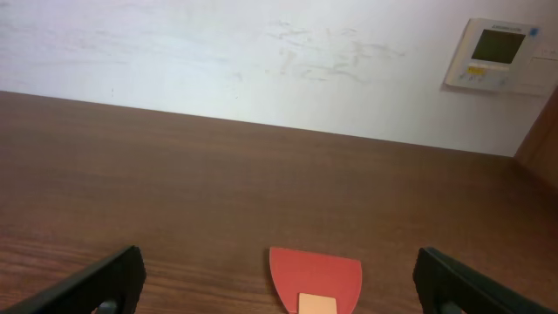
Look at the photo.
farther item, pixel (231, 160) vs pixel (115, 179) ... Pixel (231, 160).
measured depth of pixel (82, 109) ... 58.2 cm.
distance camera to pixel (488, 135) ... 62.8 cm.
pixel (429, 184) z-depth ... 49.2 cm.
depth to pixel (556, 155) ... 54.7 cm.
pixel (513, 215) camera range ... 44.4 cm.
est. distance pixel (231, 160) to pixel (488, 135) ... 57.3 cm.
